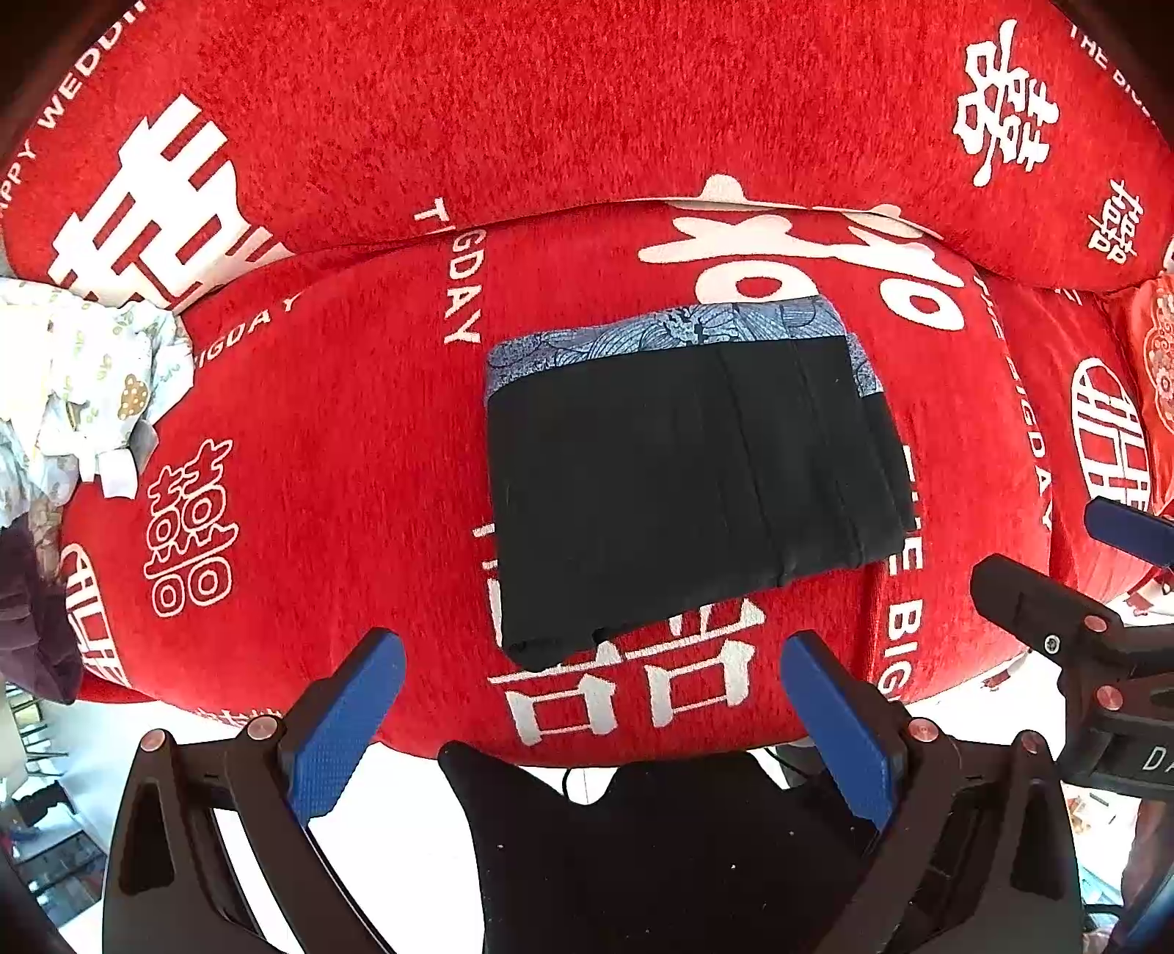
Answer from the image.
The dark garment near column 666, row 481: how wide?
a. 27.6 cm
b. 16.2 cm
b
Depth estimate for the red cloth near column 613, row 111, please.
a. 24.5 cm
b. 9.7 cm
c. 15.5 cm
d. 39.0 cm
a
